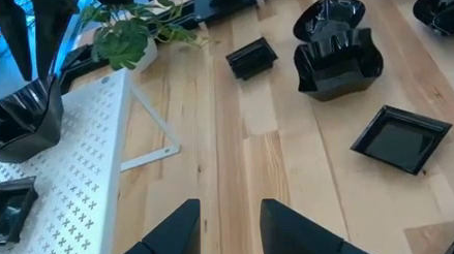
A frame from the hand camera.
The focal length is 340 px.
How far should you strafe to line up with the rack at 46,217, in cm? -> left 13.6 centimeters
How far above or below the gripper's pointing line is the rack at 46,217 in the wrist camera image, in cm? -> down 8.1 centimeters
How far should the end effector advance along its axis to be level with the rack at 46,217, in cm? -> about 14.0 centimeters
